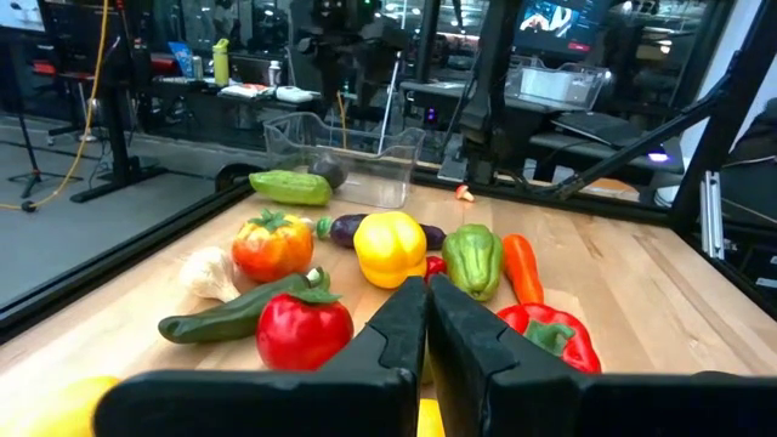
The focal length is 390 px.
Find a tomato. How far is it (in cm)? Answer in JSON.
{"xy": [273, 238], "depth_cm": 39.1}
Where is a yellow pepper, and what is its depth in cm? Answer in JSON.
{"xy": [390, 238], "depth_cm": 40.7}
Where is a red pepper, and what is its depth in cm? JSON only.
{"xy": [551, 328], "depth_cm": 26.6}
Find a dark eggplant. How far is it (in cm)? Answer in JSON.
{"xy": [335, 230], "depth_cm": 49.5}
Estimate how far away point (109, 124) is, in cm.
260.4
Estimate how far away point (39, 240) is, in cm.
199.7
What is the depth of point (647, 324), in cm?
42.0
